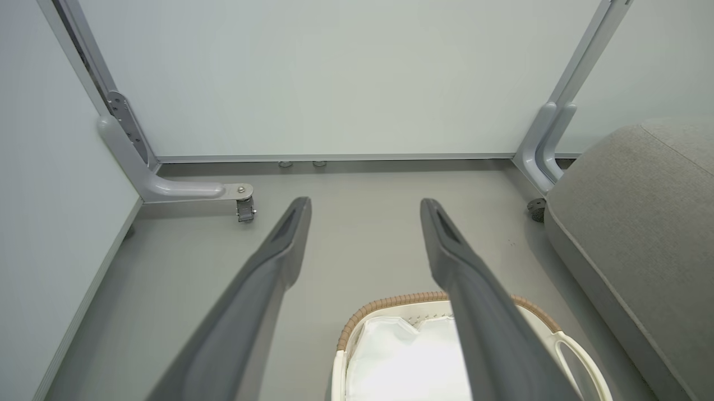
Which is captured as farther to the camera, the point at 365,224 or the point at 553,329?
the point at 365,224

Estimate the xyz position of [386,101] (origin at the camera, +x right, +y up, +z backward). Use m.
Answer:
(0.065, 0.219, -0.597)

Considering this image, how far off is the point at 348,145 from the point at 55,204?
519mm

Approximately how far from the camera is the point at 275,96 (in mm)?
554

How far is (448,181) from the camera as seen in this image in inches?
30.19

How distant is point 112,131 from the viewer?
421mm

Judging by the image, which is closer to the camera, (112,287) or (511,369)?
(511,369)

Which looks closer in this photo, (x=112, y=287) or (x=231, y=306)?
(x=231, y=306)

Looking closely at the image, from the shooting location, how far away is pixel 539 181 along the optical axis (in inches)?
27.62

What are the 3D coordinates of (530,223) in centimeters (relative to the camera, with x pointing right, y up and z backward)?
(43.9, -5.7, -68.3)

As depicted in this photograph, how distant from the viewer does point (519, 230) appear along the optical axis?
2.180 ft

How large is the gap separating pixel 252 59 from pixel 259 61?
1.4 cm

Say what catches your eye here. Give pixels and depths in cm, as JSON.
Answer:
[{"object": "basket", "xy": [570, 346], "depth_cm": 32.8}]

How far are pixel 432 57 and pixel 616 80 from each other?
1.642 feet

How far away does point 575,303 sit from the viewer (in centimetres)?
54.1

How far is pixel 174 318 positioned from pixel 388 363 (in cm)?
36.4

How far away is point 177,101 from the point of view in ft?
1.741

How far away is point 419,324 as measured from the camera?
39.3 cm
